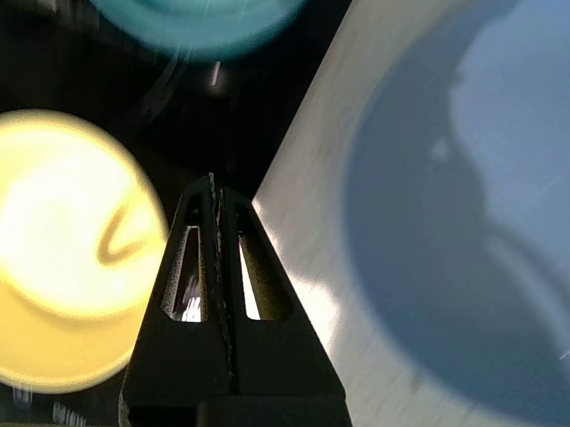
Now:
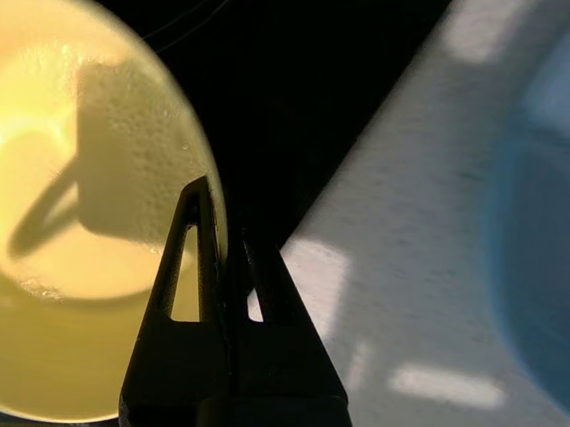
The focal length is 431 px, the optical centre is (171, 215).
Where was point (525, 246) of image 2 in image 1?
[386, 270]
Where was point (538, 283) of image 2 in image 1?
[405, 299]
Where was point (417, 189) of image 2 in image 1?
[298, 234]
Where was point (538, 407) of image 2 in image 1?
[444, 410]
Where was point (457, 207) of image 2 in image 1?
[331, 245]
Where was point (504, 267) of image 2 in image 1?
[374, 287]
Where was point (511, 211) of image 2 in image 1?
[367, 244]
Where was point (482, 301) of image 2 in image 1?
[370, 317]
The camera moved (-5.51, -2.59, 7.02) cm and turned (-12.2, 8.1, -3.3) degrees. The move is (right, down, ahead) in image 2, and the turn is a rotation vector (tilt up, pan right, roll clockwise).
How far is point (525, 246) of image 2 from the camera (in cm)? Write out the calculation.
Same point in image 1: (386, 270)
Lens distortion: small
With the camera's turn undone = (386, 270) rotated by (12.2, -8.1, 3.3) degrees = (313, 187)
Shift in x = 313 − 525 = -212 px
Pixels from centre = 313 − 171 = 142 px
Depth = (focal length × move right − pixels from centre × move ahead) ÷ shift = (431 × (-5.51) − 142 × 7.02) ÷ (-212) = (-2374.81 − 996.84) ÷ (-212) = -3371.65 ÷ (-212) = 15.9 cm
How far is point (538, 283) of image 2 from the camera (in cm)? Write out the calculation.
Same point in image 1: (405, 299)
Lens distortion: small
With the camera's turn undone = (405, 299) rotated by (12.2, -8.1, 3.3) degrees = (325, 214)
Shift in x = 325 − 538 = -213 px
Pixels from centre = 325 − 171 = 154 px
Depth = (focal length × move right − pixels from centre × move ahead) ÷ shift = (431 × (-5.51) − 154 × 7.02) ÷ (-213) = (-2374.81 − 1081.08) ÷ (-213) = -3455.89 ÷ (-213) = 16.2 cm
